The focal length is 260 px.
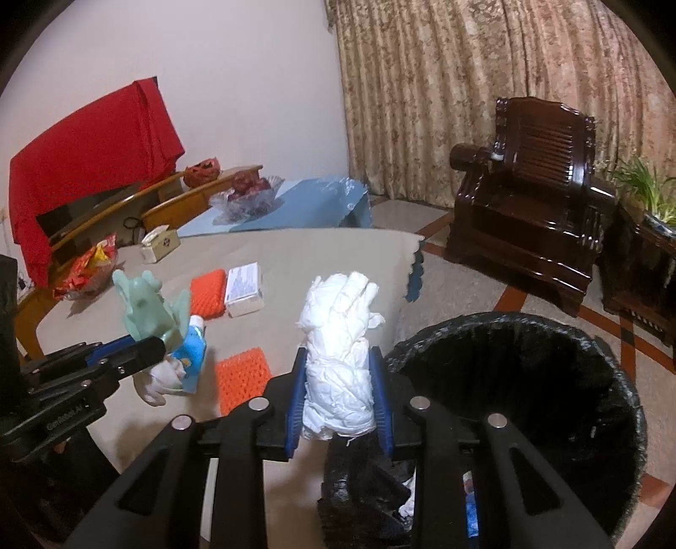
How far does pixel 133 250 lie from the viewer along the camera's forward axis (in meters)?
0.801

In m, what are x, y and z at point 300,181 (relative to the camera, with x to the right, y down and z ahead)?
(-0.171, -0.488, 1.109)

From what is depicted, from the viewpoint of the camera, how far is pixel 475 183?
1.075 m

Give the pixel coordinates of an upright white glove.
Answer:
(340, 338)

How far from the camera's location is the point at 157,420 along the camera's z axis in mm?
227

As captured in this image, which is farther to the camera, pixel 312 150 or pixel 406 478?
pixel 312 150

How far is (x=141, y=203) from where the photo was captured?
1.293 m

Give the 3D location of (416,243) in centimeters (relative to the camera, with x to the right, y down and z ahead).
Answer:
(17.0, -9.7, 54.1)

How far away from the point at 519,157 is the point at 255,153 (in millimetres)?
1913

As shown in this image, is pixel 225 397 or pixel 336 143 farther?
pixel 336 143

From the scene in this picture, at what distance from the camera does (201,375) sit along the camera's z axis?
28.6 cm

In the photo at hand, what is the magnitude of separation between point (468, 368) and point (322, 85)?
2617mm

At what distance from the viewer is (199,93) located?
1.260 metres

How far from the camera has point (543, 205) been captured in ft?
3.444

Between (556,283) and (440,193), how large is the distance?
54.61 inches

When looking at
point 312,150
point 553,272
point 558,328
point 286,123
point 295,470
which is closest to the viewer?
point 295,470

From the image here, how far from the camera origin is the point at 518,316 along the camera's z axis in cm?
24.8

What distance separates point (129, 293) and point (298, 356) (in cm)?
13.9
